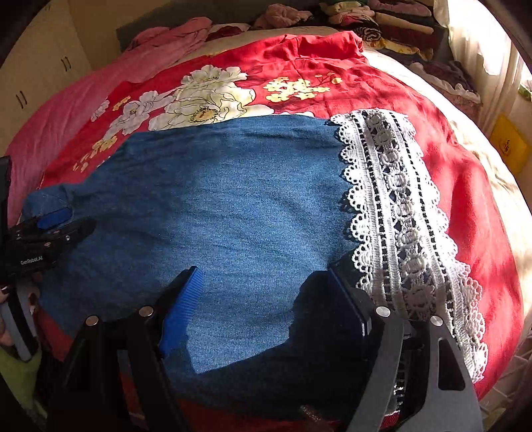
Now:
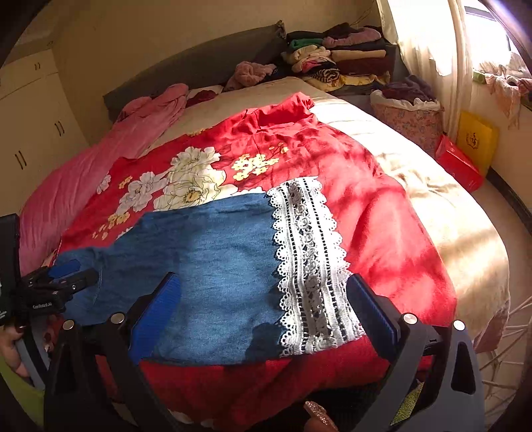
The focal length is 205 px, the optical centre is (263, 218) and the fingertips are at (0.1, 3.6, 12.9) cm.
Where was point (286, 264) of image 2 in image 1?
[368, 251]
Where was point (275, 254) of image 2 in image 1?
[348, 228]
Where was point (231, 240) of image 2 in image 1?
[267, 184]
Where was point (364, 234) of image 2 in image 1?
[471, 219]
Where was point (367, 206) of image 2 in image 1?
[459, 178]
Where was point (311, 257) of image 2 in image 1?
[412, 246]
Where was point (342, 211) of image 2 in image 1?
[434, 175]
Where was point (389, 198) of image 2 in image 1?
[478, 176]
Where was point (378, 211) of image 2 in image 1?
[475, 191]
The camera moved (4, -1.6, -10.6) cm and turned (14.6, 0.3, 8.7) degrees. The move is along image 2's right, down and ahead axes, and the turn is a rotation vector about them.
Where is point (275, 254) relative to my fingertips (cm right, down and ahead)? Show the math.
Same point in image 1: (348, 228)
Lens distortion: small
With the camera's turn undone = (348, 228) rotated by (-14.6, -0.3, -8.7) degrees = (355, 268)
Parallax in x = 355 − 275 = 80 px
Pixels from centre = 355 − 263 = 92 px
Depth = (focal length × move right − pixels from centre × move ahead) / parallax = (205 × 4 − 92 × (-10.6)) / 80 = (820 − (-975.2)) / 80 = 1795.2 / 80 = 22.4 cm
Right of the camera = (x − centre x) × depth / focal length = (275 − 263) × 22.4 / 205 = 1.3 cm
Down from the camera = (y − centre y) × depth / focal length = (254 − 218) × 22.4 / 205 = 3.9 cm
From the fingertips = (right, down, depth) − fingertips = (1.3, 3.9, 22.4) − (0.1, 3.6, 12.9) = (1.2, 0.3, 9.5) cm
Between the fingers? no
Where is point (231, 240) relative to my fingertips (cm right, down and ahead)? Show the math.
Same point in image 1: (267, 184)
Lens distortion: small
With the camera's turn undone = (267, 184) rotated by (-14.6, -0.3, -8.7) degrees = (265, 236)
Parallax in x = 265 − 231 = 34 px
Pixels from centre = 265 − 263 = 2 px
Depth = (focal length × move right − pixels from centre × move ahead) / parallax = (205 × 4 − 2 × (-10.6)) / 34 = (820 − (-21.2)) / 34 = 841.2 / 34 = 24.7 cm
Right of the camera ≈ -4.0 cm
Down from the camera ≈ 2.7 cm
From the fingertips = (right, down, depth) − fingertips = (-4.0, 2.7, 24.7) − (0.1, 3.6, 12.9) = (-4.1, -0.9, 11.8) cm
Between the fingers? no
